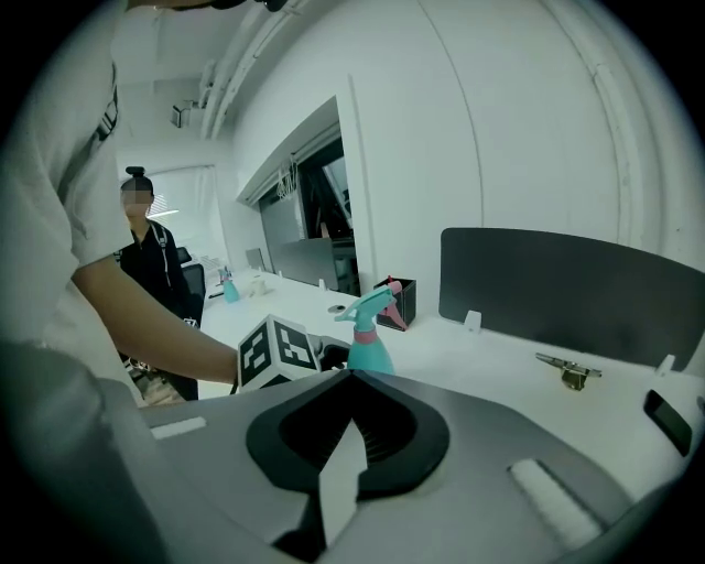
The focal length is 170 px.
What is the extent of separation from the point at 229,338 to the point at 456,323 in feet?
2.32

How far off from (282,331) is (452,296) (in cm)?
38.4

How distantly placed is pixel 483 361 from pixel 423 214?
51.3 centimetres

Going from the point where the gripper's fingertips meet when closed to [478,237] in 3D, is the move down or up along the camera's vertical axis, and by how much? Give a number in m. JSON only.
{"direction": "up", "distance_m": 0.148}

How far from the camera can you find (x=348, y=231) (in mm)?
1672

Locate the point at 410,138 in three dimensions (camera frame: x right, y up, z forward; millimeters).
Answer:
(211, 537, 481)

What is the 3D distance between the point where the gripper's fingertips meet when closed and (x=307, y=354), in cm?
8.3

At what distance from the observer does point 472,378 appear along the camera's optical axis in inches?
9.62

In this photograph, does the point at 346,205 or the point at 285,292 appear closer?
the point at 285,292

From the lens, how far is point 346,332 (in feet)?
1.48

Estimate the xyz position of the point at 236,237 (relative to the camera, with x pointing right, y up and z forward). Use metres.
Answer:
(-1.582, 0.615, 1.924)

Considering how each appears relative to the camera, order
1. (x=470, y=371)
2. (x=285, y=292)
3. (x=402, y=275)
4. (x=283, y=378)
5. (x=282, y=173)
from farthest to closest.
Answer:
(x=282, y=173)
(x=285, y=292)
(x=402, y=275)
(x=470, y=371)
(x=283, y=378)

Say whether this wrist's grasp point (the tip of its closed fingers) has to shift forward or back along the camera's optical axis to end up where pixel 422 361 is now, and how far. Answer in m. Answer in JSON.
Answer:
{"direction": "forward", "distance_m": 0.204}

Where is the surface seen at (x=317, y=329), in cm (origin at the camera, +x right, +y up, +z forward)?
(-10.6, -14.0, 47.6)

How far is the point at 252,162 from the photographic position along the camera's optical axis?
4.124 ft

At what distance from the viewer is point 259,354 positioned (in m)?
0.15

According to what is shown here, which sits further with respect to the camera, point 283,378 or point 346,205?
point 346,205

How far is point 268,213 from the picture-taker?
205.7 cm

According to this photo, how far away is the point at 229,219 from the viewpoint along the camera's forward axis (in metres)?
1.82

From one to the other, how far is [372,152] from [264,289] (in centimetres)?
86.5

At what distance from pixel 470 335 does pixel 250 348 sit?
17.56 inches

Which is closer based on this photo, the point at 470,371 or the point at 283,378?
the point at 283,378

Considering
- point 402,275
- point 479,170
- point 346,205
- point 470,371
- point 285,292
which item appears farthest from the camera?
point 346,205

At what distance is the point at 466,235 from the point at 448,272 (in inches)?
3.81

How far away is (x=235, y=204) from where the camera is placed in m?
1.83

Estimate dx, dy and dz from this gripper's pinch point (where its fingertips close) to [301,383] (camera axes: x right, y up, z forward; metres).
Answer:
(-0.022, -0.004, -0.024)

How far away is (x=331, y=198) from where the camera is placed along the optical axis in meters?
1.44
